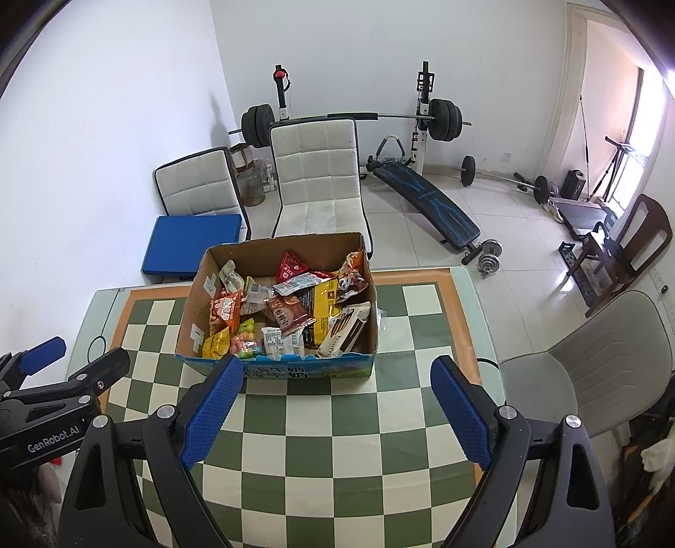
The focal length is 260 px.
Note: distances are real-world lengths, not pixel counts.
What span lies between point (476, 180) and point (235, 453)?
8.466 feet

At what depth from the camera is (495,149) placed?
1.785 m

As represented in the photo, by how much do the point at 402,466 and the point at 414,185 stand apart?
168.0 centimetres

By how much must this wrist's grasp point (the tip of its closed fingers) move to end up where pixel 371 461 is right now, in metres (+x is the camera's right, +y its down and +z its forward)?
(0.056, 0.236, 0.207)

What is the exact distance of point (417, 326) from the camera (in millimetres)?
473

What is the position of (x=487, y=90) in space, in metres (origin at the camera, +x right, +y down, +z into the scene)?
(1.233, -1.575, 1.371)

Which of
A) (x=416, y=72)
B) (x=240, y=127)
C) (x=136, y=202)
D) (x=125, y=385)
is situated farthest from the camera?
(x=240, y=127)

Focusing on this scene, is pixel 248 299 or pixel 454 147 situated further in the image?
pixel 454 147

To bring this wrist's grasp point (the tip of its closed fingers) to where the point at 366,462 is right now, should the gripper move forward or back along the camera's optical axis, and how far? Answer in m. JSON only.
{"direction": "forward", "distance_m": 0.207}

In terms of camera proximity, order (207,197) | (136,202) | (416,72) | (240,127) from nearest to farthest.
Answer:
(136,202) → (207,197) → (416,72) → (240,127)

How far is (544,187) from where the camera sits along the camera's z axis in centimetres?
168.1

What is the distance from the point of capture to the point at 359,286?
0.429m

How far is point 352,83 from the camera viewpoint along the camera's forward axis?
1.455 m

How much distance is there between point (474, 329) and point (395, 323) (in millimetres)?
161

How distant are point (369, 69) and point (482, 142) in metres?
1.158

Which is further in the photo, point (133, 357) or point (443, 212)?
point (443, 212)

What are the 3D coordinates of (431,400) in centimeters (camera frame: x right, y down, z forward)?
(16.3, 19.2, 38.6)

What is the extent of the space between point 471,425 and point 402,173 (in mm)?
1900

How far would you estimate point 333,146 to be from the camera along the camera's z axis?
3.316 ft

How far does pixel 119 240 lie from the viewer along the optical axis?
722 mm

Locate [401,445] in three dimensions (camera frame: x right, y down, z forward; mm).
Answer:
(105, 253, 347)

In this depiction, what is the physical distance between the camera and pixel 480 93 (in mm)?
1404

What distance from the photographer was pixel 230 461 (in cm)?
34.0

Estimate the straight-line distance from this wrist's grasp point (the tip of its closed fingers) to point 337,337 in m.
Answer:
0.275

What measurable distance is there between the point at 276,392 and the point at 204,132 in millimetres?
1602

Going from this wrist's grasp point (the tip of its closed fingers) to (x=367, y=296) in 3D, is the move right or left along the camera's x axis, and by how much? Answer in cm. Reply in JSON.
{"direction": "right", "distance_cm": 5.3}
